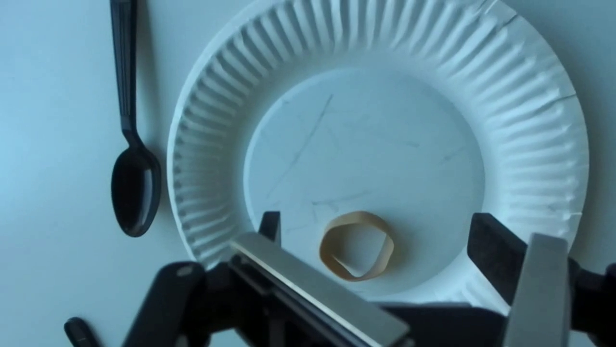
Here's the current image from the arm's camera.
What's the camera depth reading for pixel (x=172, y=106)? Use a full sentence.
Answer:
The distance from the camera to pixel (x=172, y=106) is 22 centimetres.
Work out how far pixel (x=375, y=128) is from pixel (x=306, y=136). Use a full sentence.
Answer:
The direct distance between pixel (x=375, y=128) and pixel (x=306, y=136) works out to 4 centimetres.
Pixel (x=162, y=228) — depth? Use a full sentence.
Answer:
The distance between the camera and pixel (x=162, y=228) comes out to 24 centimetres.
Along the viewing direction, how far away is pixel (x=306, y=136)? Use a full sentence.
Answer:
Measured from the camera, pixel (x=306, y=136) is 20 centimetres away.
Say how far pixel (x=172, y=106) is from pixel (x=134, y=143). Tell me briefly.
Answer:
Straight-line distance, pixel (x=172, y=106) to pixel (x=134, y=143): 3 centimetres.
